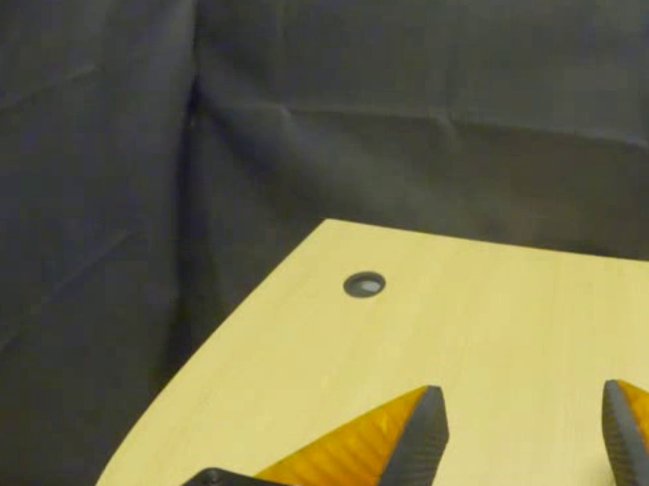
| the point at x=268, y=258 camera distance | 0.976 meters |
| the point at x=624, y=296 camera distance | 0.444 meters |
| the point at x=401, y=179 camera distance | 0.716 meters |
| the point at x=361, y=362 camera distance | 0.453 meters |
| the point at x=259, y=250 camera distance | 0.980 meters |
